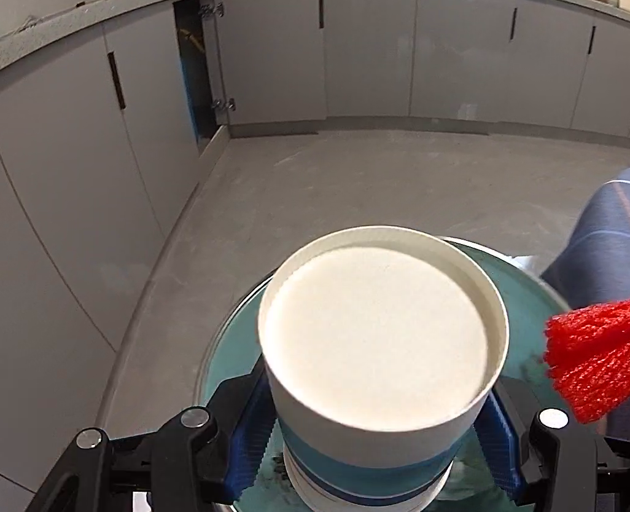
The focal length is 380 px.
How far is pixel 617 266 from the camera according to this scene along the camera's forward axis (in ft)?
0.638

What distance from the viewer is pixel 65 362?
0.619m

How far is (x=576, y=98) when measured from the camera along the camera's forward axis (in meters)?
1.418

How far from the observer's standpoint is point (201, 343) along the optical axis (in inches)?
36.20

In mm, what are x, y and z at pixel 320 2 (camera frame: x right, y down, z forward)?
(-14, -1016, 1282)

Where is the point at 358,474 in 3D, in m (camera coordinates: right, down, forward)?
(0.008, 0.049, 0.075)

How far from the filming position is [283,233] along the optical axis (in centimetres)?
122.2

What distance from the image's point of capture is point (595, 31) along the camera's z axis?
3.782 ft

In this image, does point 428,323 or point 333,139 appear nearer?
point 428,323

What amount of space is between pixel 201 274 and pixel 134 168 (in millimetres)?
367

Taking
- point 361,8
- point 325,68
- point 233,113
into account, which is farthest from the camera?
point 233,113

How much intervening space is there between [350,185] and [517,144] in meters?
0.884

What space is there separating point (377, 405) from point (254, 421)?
3.6cm

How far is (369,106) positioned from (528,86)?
2.500ft

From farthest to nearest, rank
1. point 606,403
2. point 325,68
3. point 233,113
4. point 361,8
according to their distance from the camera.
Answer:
point 233,113
point 325,68
point 361,8
point 606,403

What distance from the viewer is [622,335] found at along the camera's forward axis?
9.9 cm

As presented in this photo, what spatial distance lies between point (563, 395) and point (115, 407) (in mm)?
936

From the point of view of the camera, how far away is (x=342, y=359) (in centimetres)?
7.2

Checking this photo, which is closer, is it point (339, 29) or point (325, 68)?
point (339, 29)

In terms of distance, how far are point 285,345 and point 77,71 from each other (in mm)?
825

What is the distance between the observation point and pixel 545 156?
1.501 metres

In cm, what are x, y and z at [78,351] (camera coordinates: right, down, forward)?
(-50.3, 19.6, 66.4)

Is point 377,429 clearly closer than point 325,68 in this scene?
Yes
